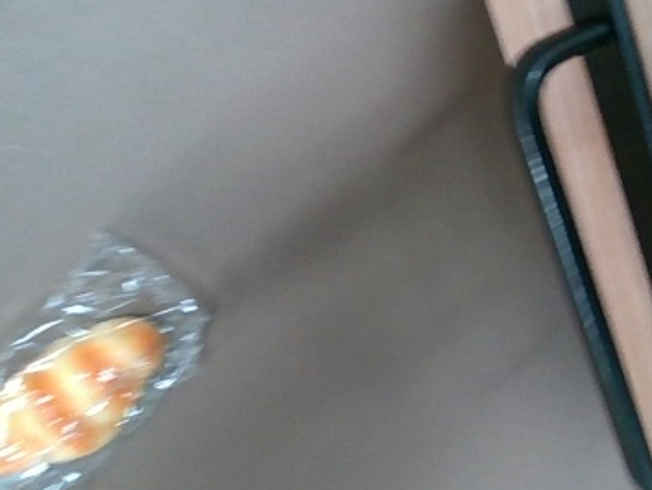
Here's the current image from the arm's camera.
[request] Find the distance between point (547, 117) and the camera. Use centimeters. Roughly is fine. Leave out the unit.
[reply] 24
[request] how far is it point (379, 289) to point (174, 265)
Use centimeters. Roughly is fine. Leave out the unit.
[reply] 12
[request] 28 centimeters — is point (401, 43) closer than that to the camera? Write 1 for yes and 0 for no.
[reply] 0
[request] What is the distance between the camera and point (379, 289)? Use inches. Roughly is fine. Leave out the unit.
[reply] 18
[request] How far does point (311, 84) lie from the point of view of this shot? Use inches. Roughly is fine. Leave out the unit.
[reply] 16
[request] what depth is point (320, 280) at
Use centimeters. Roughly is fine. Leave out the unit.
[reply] 44
